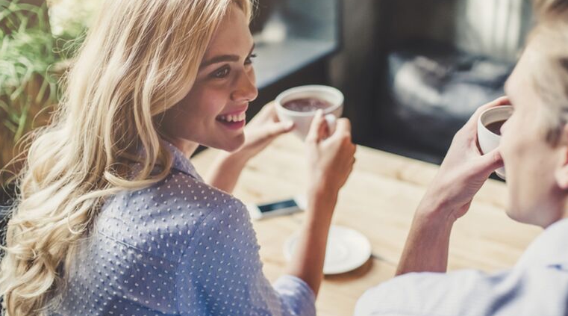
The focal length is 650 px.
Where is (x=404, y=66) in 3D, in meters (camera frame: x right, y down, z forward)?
(0.44, -0.34, 2.40)

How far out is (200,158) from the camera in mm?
1541

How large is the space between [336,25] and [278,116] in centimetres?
136

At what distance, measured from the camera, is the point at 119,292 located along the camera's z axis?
843 millimetres

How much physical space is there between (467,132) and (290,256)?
58 centimetres

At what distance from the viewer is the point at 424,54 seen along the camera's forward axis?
7.99 ft

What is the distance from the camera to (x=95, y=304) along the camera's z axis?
86 centimetres

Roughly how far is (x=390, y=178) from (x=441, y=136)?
845 millimetres

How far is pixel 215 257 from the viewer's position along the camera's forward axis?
0.85 metres

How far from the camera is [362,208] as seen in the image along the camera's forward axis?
131cm

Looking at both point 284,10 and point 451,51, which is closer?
point 284,10

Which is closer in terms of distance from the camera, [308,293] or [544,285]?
[544,285]

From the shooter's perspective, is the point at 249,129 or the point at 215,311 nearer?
the point at 215,311

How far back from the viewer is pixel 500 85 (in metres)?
2.04

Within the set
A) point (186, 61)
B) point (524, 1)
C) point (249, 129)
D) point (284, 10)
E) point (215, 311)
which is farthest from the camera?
point (524, 1)

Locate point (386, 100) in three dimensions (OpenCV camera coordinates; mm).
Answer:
(382, -214, 2420)

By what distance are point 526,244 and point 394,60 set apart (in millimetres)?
1390

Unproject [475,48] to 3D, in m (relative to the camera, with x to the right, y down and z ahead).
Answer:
(0.75, -0.43, 2.53)

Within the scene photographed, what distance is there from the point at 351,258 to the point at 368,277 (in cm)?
5

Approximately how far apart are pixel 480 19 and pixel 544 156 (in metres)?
2.15

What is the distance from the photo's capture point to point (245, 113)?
860 mm

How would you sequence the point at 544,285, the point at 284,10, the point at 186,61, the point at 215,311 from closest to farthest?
the point at 544,285 < the point at 186,61 < the point at 215,311 < the point at 284,10

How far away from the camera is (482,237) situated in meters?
1.17
